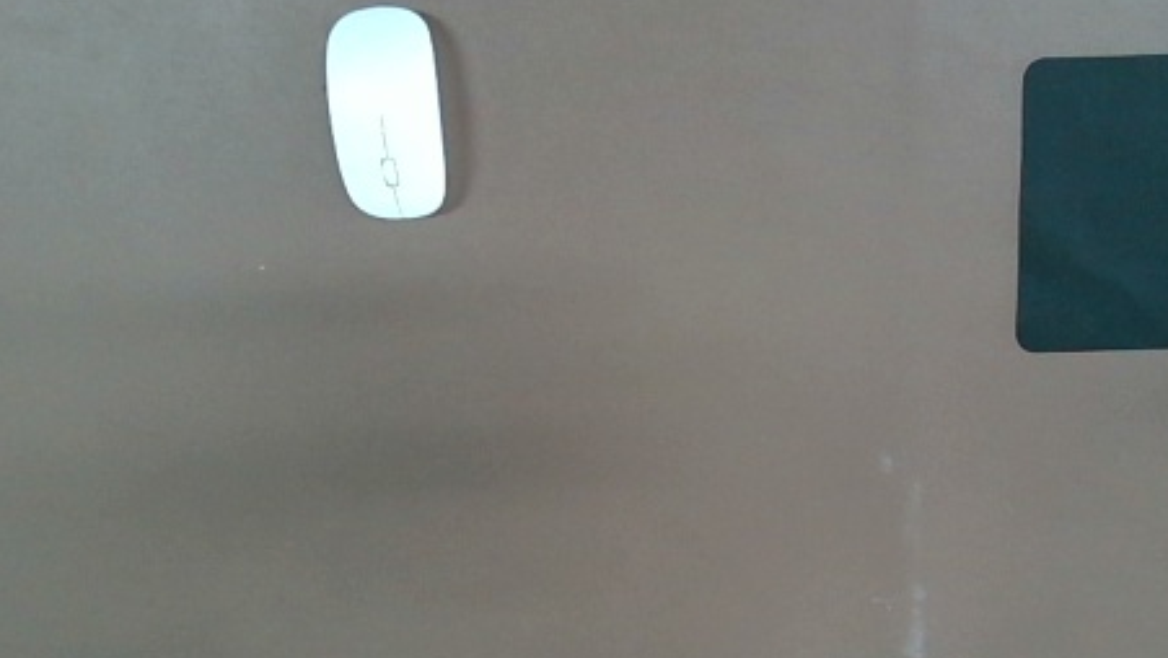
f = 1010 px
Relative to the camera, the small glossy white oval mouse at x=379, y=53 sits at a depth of 535 millimetres.
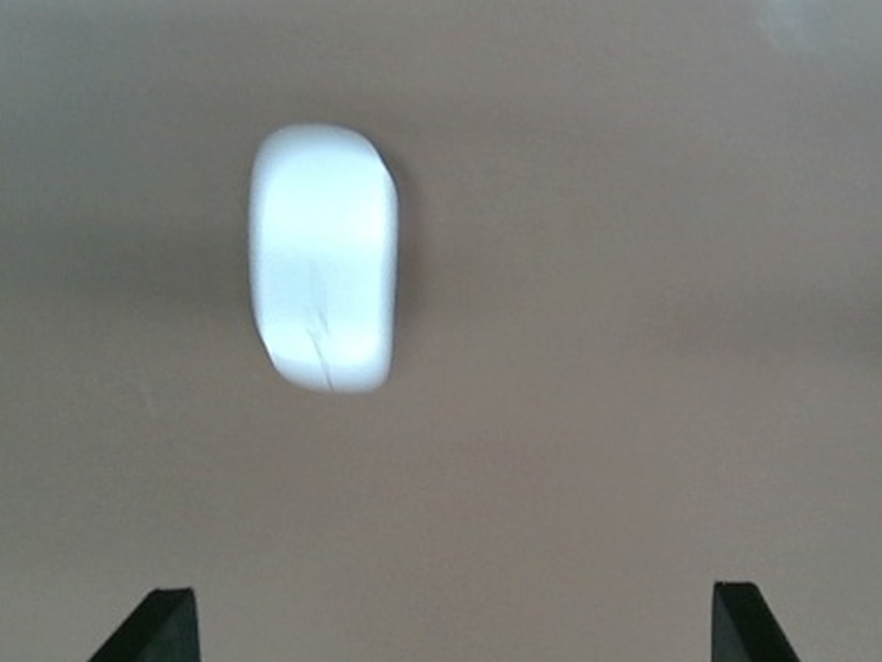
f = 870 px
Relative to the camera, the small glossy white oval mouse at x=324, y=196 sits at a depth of 381 millimetres.
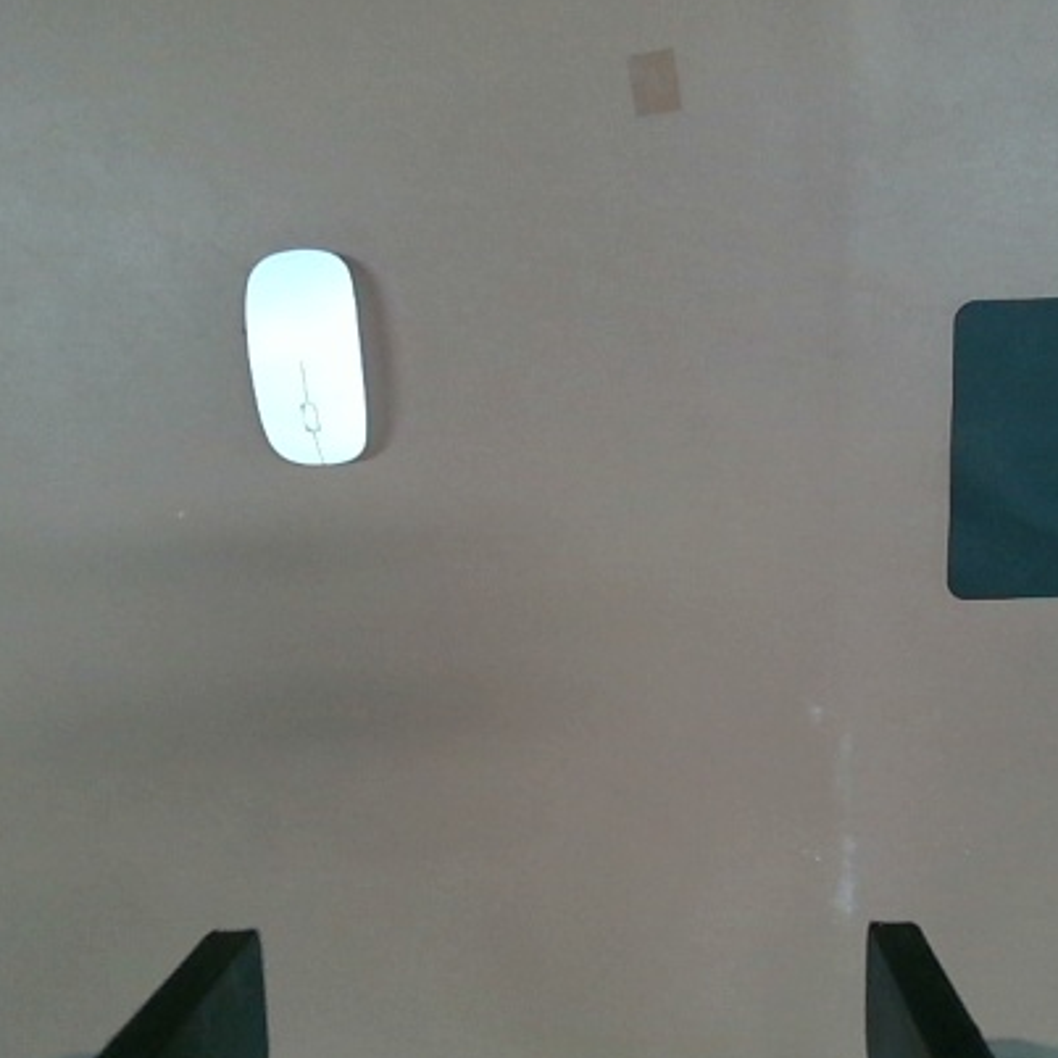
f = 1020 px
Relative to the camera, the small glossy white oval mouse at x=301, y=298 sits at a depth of 535 millimetres.
